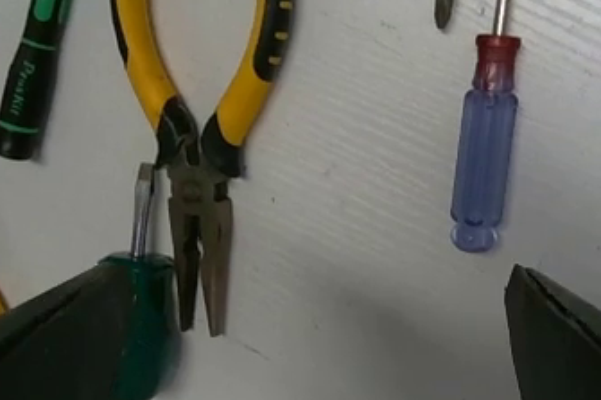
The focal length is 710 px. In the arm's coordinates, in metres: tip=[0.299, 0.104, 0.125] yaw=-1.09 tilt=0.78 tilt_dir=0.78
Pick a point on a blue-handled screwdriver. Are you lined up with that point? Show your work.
Blue-handled screwdriver: pixel (487, 149)
Spot straight below the gripper: (417, 204)
Gap right in the image ~ 0.025 m
Gap up in the image ~ 0.022 m
Image right, in the arm's axes = (cos(yaw), sin(yaw)) = (cos(-1.09), sin(-1.09)) = (0.462, -0.887)
Image up, in the arm's axes = (-sin(yaw), cos(yaw)) = (0.887, 0.462)
Move = gap right * image right + gap up * image up = 0.025 * (0.462, -0.887) + 0.022 * (0.887, 0.462) = (0.031, -0.012) m
New position = tip + move = (0.299, 0.104) + (0.031, -0.012) = (0.330, 0.092) m
Distance to move = sqrt(0.031**2 + (-0.012)**2) = 0.033 m
Lined up (within 0.02 m)? 0.033 >= 0.02, so no
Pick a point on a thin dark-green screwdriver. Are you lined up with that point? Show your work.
Thin dark-green screwdriver: pixel (38, 49)
Spot straight below the gripper: (417, 204)
Gap right in the image ~ -0.152 m
Gap up in the image ~ 0.057 m
Image right, in the arm's axes = (cos(yaw), sin(yaw)) = (cos(-1.09), sin(-1.09)) = (0.462, -0.887)
Image up, in the arm's axes = (-sin(yaw), cos(yaw)) = (0.887, 0.462)
Move = gap right * image right + gap up * image up = -0.152 * (0.462, -0.887) + 0.057 * (0.887, 0.462) = (-0.020, 0.161) m
New position = tip + move = (0.299, 0.104) + (-0.020, 0.161) = (0.279, 0.265) m
Distance to move = sqrt((-0.020)**2 + 0.161**2) = 0.162 m
Lined up (within 0.02 m)? 0.162 >= 0.02, so no
